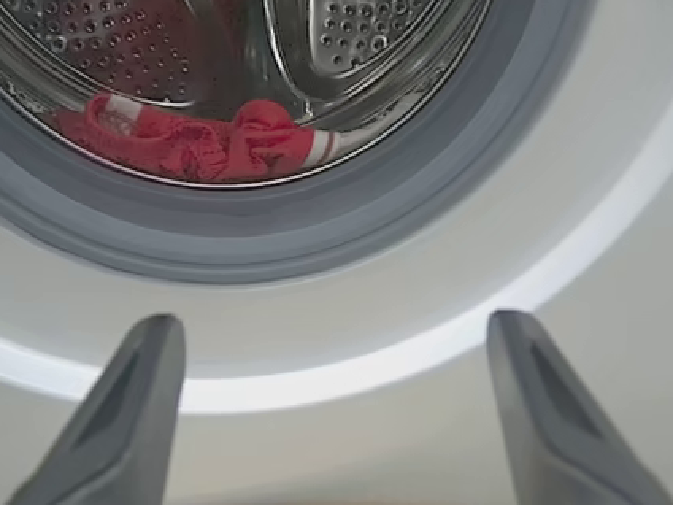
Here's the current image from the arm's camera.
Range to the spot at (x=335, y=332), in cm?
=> Depth: 40.0 cm.
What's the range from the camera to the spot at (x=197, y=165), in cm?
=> 42.2 cm from the camera.
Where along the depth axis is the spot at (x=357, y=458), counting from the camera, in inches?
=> 17.1 in or so.
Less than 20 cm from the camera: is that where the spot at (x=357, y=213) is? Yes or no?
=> no
